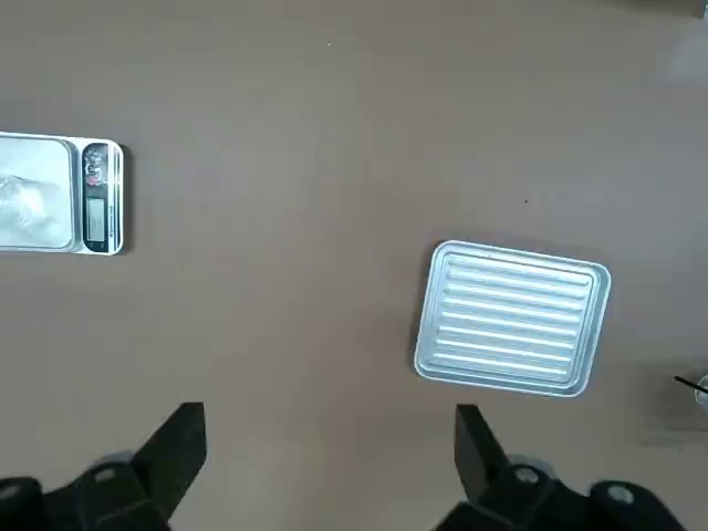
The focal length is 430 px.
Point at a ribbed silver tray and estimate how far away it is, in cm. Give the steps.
Pixel: (512, 318)
Edges: (424, 307), (598, 334)
Apparent size = √((598 - 424)² + (334 - 307)²) = 176 px
Physical size ≈ 25.5 cm
Distance from the camera = focal length × physical size / apparent size = 430 × 25.5 / 176 = 62.3 cm
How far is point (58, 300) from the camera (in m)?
0.586
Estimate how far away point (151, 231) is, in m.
0.579
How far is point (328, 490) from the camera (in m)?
0.638
